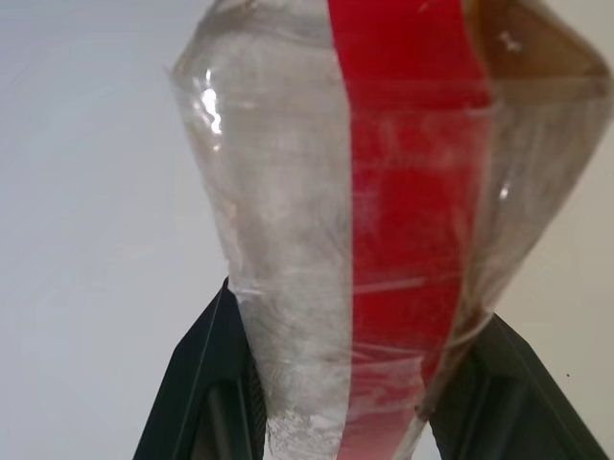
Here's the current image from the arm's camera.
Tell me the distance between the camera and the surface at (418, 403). 2.7 in
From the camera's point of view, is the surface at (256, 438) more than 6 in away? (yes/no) No
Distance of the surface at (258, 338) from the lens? 2.5 in
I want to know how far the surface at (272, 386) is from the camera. 2.7 in
